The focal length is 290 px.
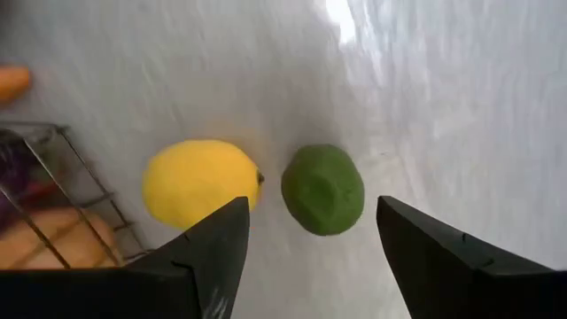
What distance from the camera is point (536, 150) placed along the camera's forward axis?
18.1cm

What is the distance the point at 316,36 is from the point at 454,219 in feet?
0.505

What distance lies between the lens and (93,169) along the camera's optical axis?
0.201 meters

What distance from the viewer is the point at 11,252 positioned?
0.147m

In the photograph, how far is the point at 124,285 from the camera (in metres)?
0.038

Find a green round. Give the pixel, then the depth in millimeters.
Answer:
[323,188], 152 millimeters

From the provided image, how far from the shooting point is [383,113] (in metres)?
0.180

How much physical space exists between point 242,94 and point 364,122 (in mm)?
79

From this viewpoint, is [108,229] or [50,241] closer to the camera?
[50,241]

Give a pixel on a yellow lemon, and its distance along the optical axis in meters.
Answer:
(199, 181), 0.151 meters

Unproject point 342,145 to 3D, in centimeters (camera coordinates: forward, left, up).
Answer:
(18.7, -3.6, 1.0)

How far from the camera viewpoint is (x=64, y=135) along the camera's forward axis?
194 millimetres

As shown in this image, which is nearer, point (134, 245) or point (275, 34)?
point (275, 34)

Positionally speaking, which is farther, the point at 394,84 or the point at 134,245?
the point at 134,245

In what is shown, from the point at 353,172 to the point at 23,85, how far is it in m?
0.212

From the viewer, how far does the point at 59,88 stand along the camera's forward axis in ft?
0.605

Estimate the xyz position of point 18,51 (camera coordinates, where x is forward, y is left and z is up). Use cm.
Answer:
(17.9, 16.9, 6.9)

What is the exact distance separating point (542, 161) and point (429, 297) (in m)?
0.172

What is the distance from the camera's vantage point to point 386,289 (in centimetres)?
22.0
